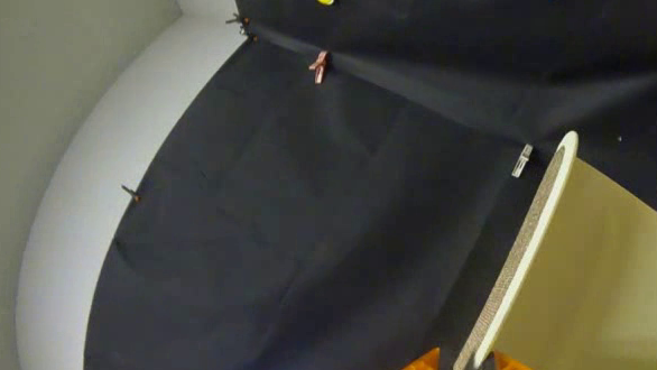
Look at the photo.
1. The spot at column 363, row 65: how much farther than the spot at column 206, row 361, in m? A rough figure will do.
0.25 m
2. Relative to the camera, is the spot at column 446, row 122 farther off than the spot at column 561, row 37? Reply YES or NO.
YES
3. Is the spot at column 205, row 29 at a shallower depth than the spot at column 315, row 251? Reply YES or NO.
NO
4. What distance separates the spot at column 206, row 361 from the spot at column 315, row 251, in m? A rough figure will do.
0.51 m
5. Tell me how far into the scene the spot at column 311, row 266 sits, measured from the camera. Report lengths in m. A rough figure will do.
0.97 m
